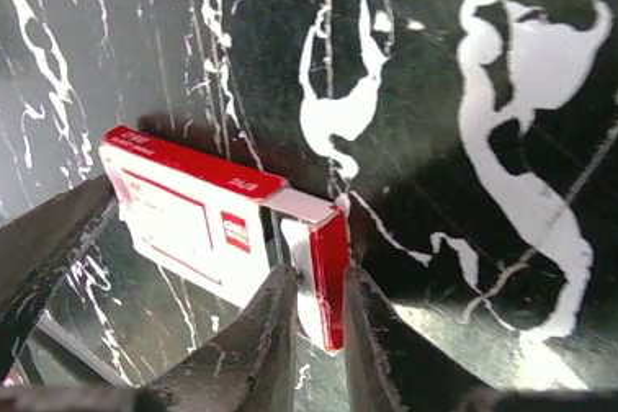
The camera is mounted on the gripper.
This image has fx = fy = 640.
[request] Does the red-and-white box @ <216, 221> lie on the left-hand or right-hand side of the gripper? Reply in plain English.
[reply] To grasp the red-and-white box @ <216, 221>, the jaws have to slide left.
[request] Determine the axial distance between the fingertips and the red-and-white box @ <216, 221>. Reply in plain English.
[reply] The approach depth from the fingertips to the red-and-white box @ <216, 221> is about 0.018 metres.
